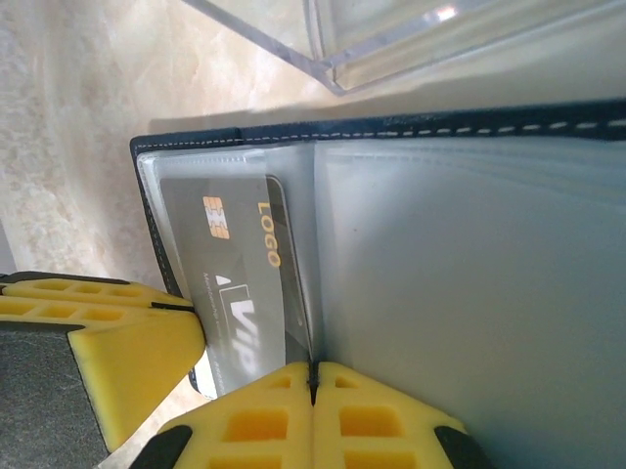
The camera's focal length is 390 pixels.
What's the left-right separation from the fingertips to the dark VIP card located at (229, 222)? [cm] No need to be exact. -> Just about 2 cm to the left.
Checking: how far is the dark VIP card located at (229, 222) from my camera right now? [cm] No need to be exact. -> Roughly 10 cm from the viewpoint.
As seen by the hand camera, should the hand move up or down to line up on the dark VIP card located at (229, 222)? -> Up, in its own frame.
